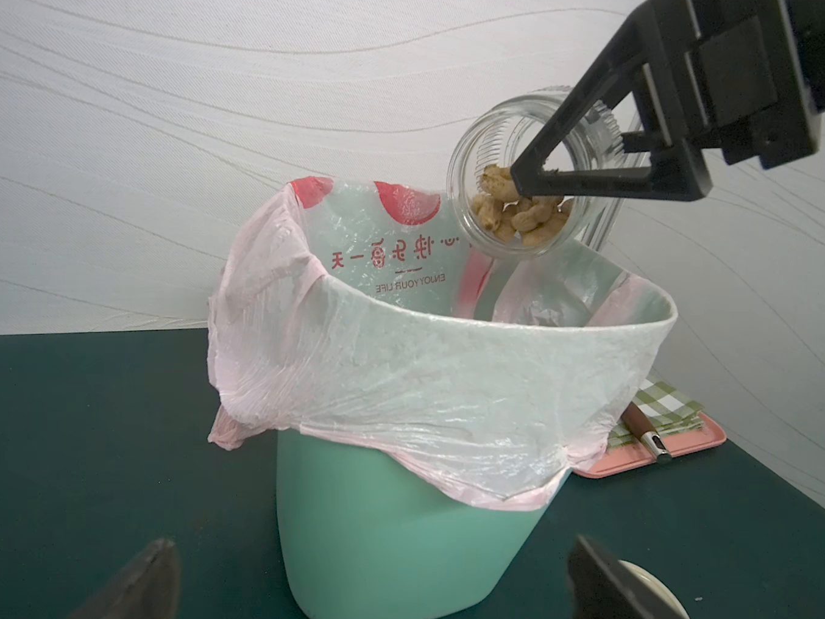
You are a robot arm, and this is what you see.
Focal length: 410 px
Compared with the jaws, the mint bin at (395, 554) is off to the right.
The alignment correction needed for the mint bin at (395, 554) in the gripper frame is 1.4 centimeters to the right and 12.7 centimeters down.
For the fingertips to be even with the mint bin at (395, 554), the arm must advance 9.7 centimeters.
